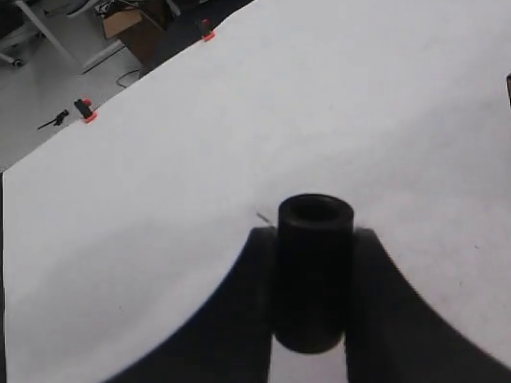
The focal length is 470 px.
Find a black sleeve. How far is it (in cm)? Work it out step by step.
Position in the image: (312, 278)
Endpoints: (307, 354), (318, 194)
Span in pixels = sqrt((318 - 307)^2 + (354 - 194)^2) = 160 px
Physical span: about 3.5 cm
Depth = focal length * physical span / span in pixels = 470 * 3.5 / 160 = 10.3 cm
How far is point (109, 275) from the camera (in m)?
0.408
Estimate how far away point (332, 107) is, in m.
0.450
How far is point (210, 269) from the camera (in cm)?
36.7
